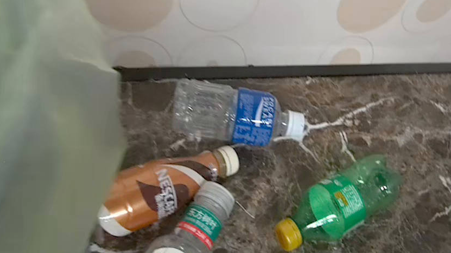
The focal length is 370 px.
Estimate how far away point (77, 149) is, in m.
0.14
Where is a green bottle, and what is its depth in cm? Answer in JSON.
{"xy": [347, 198], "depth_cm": 39.6}
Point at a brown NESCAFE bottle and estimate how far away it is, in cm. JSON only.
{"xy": [155, 189], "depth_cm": 36.1}
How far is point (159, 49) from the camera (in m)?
0.52
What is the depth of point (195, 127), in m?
0.43
